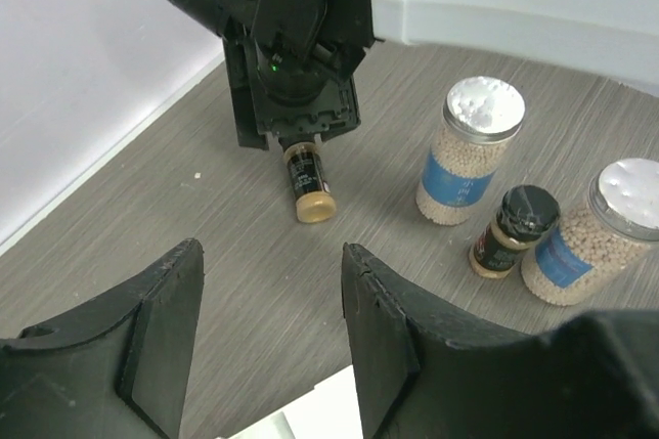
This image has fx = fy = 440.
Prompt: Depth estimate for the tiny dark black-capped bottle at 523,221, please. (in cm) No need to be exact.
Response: 33 centimetres

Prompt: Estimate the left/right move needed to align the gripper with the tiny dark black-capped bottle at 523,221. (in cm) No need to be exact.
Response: 19 centimetres to the right

